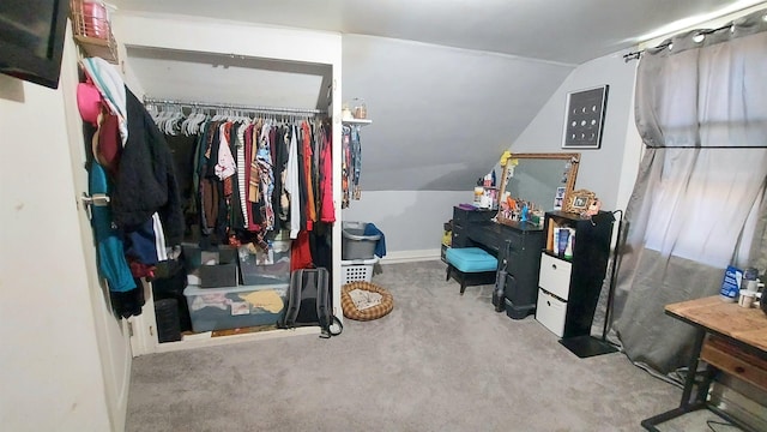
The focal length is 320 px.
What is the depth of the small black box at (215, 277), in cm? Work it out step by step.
Endpoints: (198, 276), (237, 275)
Real size ~ 27.7 cm
Size in pixels = sqrt((237 - 198)**2 + (276 - 275)**2) = 39 px
Distance from the camera = focal length * real size / size in pixels = 320 * 27.7 / 39 = 227.3 cm
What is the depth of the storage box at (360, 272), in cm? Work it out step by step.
Endpoints: (341, 266), (378, 262)
Real size ~ 35.0 cm
Size in pixels = sqrt((378 - 341)**2 + (266 - 262)**2) = 37 px
Distance from the camera = focal length * real size / size in pixels = 320 * 35.0 / 37 = 302.7 cm
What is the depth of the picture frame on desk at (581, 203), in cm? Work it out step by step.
Endpoints: (563, 200), (597, 200)
Real size ~ 27.4 cm
Size in pixels = 597 - 563 = 34 px
Distance from the camera = focal length * real size / size in pixels = 320 * 27.4 / 34 = 257.9 cm
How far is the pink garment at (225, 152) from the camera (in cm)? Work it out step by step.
Endpoints: (225, 122), (225, 180)
Real size ~ 35.2 cm
Size in pixels = 180 - 122 = 58 px
Distance from the camera = focal length * real size / size in pixels = 320 * 35.2 / 58 = 194.2 cm
